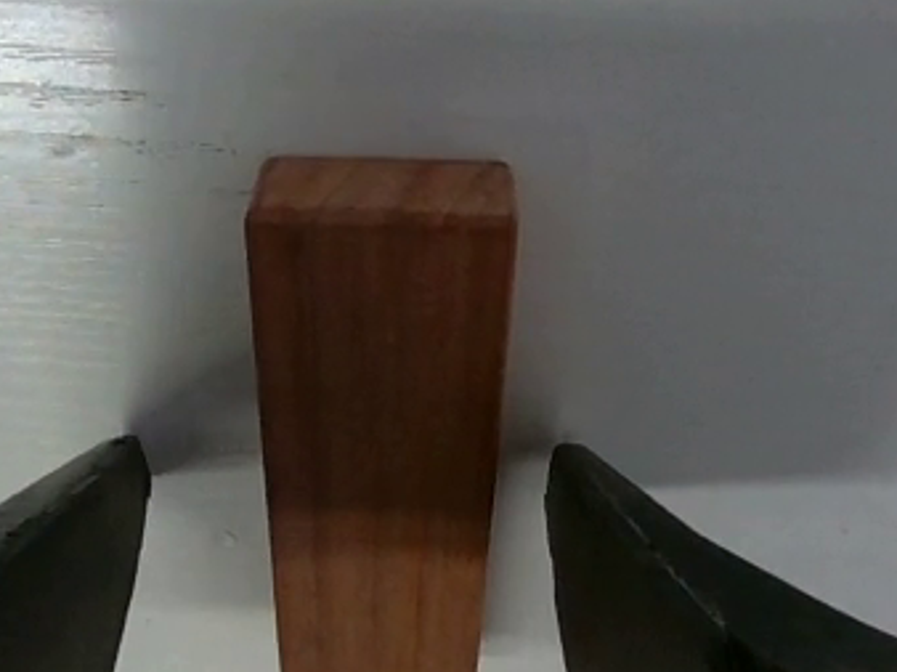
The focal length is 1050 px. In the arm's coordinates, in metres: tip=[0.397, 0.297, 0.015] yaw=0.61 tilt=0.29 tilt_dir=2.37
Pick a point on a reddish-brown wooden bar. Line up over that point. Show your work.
Reddish-brown wooden bar: pixel (380, 439)
Where the gripper would land: (342, 469)
Error right in the picture ≈ 0.007 m
Error up in the picture ≈ 0.016 m
Picture right, in the arm's axes = (cos(yaw), sin(yaw)) = (cos(0.61), sin(0.61)) = (0.820, 0.573)
Picture up, in the arm's axes = (-sin(yaw), cos(yaw)) = (-0.573, 0.820)
Move = error right × picture right + error up × picture up = 0.007 × (0.820, 0.573) + 0.016 × (-0.573, 0.820) = (-0.003, 0.017) m
New position = tip + move = (0.397, 0.297) + (-0.003, 0.017) = (0.394, 0.314) m
Length of the move = √((-0.003)² + 0.017²) = 0.017 m
Lined up before moving (within 0.02 m)? 0.017 < 0.02, so yes
